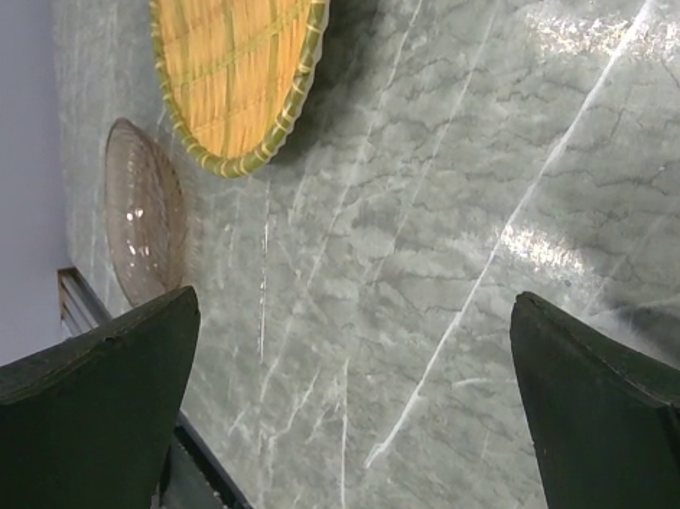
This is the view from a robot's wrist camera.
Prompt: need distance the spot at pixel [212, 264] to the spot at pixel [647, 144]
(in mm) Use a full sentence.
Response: distance from the spot at pixel [212, 264] to the spot at pixel [647, 144] is roughly 281 millimetres

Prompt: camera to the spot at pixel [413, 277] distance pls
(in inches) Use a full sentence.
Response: The distance between the lens and the spot at pixel [413, 277] is 8.4 inches.

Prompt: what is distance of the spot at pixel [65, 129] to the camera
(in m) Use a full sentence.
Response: The spot at pixel [65, 129] has a depth from the camera of 0.659 metres.

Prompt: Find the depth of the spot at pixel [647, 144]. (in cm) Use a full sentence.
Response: Measured from the camera, the spot at pixel [647, 144] is 13.7 centimetres away.

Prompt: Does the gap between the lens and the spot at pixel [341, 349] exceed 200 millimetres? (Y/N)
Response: Y

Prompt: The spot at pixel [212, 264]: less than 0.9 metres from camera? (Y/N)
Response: Y

